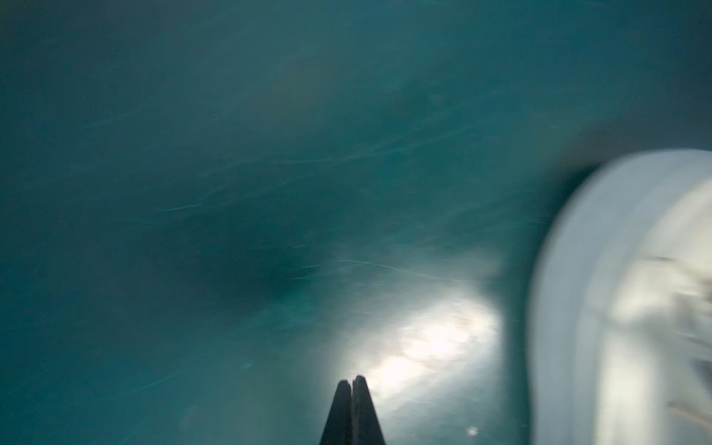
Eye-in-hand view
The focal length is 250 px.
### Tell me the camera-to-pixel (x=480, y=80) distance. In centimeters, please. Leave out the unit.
14.6

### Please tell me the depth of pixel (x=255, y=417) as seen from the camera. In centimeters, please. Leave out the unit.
13.8

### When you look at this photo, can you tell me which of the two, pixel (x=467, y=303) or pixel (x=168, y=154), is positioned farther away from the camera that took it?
pixel (x=467, y=303)

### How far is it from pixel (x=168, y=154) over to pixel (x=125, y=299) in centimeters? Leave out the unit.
7.4

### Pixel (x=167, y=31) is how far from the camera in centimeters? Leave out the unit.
12.4

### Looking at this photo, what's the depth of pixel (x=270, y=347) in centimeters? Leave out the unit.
13.7

